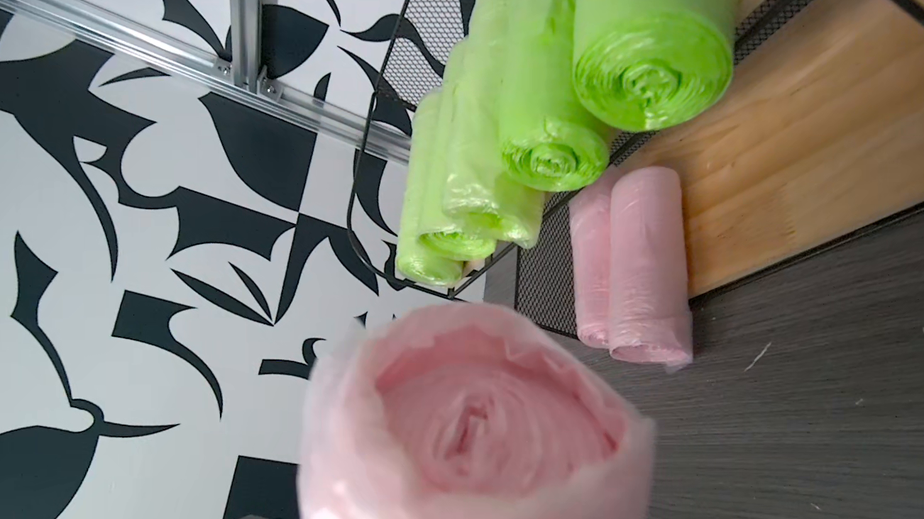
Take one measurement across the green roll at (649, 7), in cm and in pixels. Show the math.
True span: about 4.7 cm
Edges: (577, 6), (733, 9)
Apparent span = sqrt((733 - 577)^2 + (9 - 6)^2) = 156 px
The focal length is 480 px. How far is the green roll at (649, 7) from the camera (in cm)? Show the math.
Depth = focal length * true span / apparent span = 480 * 4.7 / 156 = 14.5 cm
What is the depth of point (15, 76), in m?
0.590
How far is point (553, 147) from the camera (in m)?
0.198
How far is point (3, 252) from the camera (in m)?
0.553
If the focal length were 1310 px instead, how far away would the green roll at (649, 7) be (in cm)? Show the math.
Depth = focal length * true span / apparent span = 1310 * 4.7 / 156 = 39.5 cm
